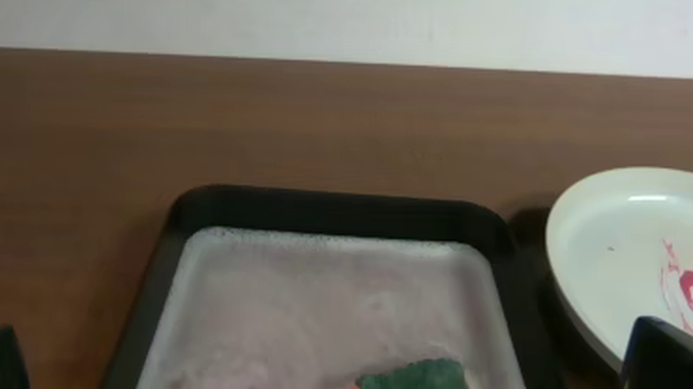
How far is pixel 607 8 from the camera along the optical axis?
2.000ft

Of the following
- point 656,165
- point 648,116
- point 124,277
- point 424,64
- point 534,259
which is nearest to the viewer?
point 124,277

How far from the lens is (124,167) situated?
16.99 inches

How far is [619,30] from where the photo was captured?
0.625 metres

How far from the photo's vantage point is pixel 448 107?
556mm

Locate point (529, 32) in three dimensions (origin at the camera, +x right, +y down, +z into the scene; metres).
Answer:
(0.188, -0.167, 0.619)

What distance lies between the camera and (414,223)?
362 millimetres

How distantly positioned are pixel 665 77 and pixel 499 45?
194 millimetres

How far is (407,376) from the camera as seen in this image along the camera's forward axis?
266 millimetres

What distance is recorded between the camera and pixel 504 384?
29.1 centimetres

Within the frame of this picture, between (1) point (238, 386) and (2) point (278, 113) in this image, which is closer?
(1) point (238, 386)

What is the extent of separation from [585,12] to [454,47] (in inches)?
5.38

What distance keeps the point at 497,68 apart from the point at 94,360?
19.35 inches

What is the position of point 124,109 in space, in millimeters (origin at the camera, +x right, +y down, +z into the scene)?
(-187, -72, 502)

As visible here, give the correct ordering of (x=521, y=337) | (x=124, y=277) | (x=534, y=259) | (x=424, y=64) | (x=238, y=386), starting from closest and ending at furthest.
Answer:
(x=238, y=386), (x=521, y=337), (x=124, y=277), (x=534, y=259), (x=424, y=64)

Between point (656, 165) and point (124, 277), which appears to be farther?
point (656, 165)

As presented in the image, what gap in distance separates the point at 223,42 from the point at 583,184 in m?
0.376

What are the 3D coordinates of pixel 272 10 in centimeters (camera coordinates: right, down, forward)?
(-7.3, -18.3, 58.8)

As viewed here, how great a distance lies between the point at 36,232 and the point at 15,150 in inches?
4.14

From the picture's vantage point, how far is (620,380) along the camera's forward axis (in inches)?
12.32

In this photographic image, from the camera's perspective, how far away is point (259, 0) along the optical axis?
581 millimetres

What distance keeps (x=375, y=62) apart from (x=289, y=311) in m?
0.371

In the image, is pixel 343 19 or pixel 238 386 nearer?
pixel 238 386
